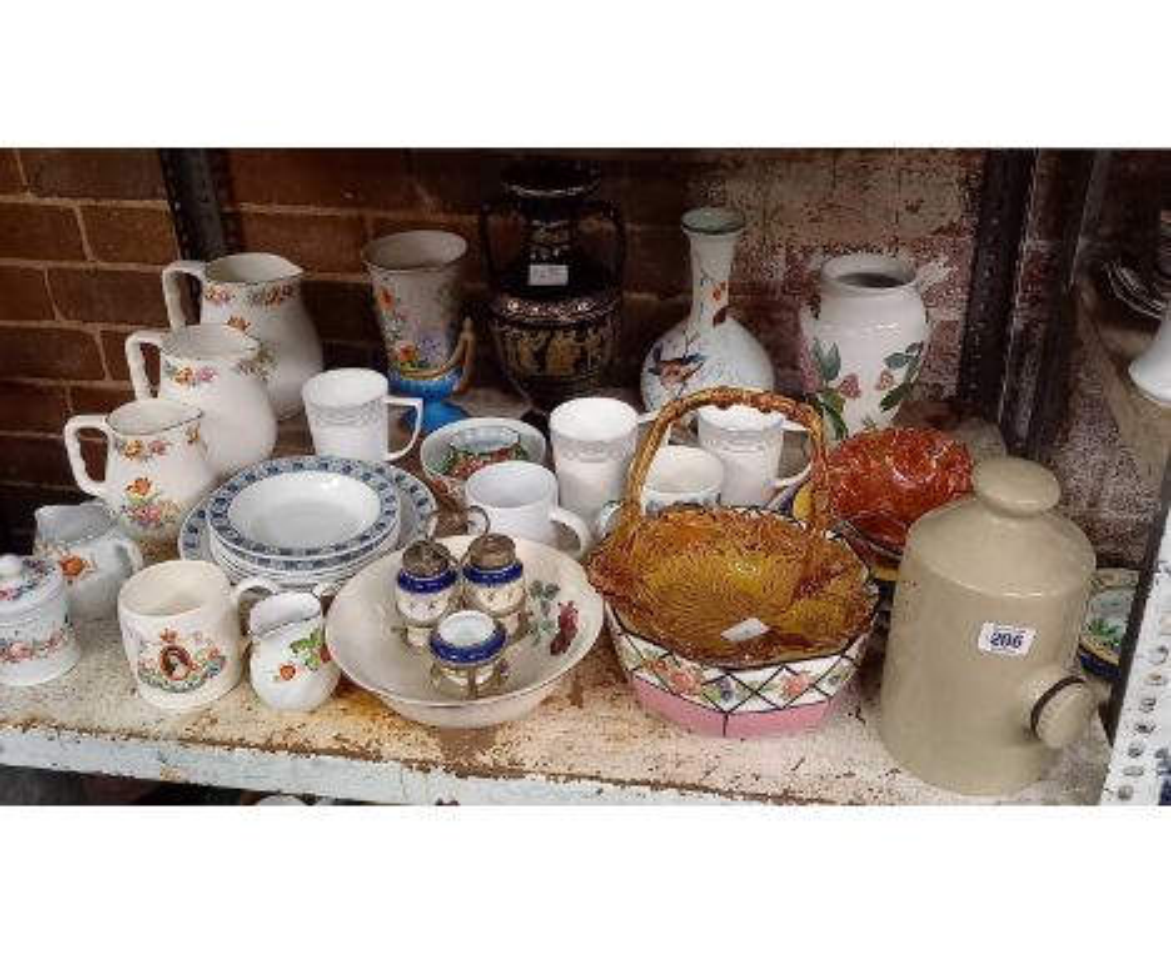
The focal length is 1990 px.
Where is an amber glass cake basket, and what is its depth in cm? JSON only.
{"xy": [734, 569], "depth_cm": 159.7}
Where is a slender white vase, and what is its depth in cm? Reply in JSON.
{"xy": [706, 321], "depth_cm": 177.7}
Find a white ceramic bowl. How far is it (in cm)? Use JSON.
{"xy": [411, 666], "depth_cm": 156.4}
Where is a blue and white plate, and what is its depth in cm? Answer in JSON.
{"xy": [406, 524], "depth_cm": 168.1}
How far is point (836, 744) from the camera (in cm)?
150.8
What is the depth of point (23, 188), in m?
2.032
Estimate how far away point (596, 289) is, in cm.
174.6
